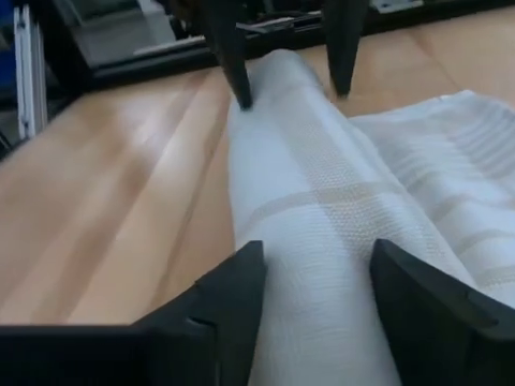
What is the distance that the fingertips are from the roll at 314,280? 0.017 m
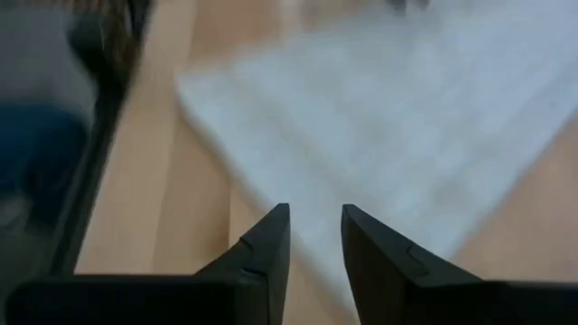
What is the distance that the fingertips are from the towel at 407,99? 0.196 m
